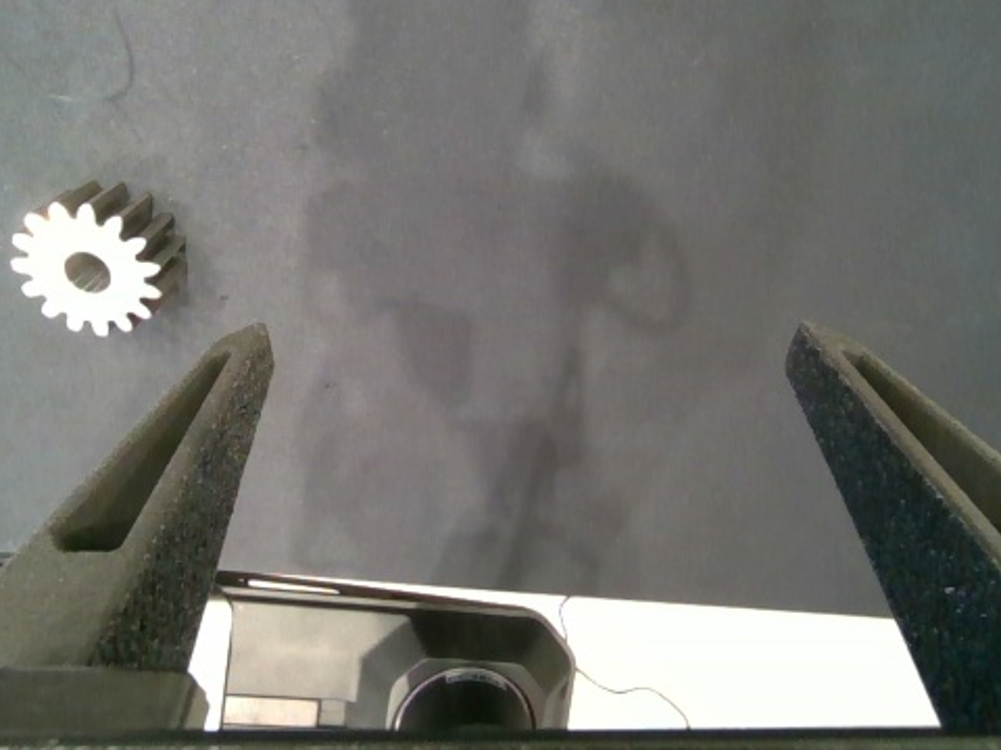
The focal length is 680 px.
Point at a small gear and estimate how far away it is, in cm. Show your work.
Position in the image: (105, 269)
Endpoints: (43, 311), (150, 204)
Size in the image = √((150 - 43)² + (311 - 204)²) = 151 px
Actual size ≈ 5.4 cm
Distance from the camera = focal length × actual size / size in the image = 680 × 5.4 / 151 = 24.3 cm
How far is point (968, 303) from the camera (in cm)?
29.9
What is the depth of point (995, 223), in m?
0.280
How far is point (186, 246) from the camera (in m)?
0.266
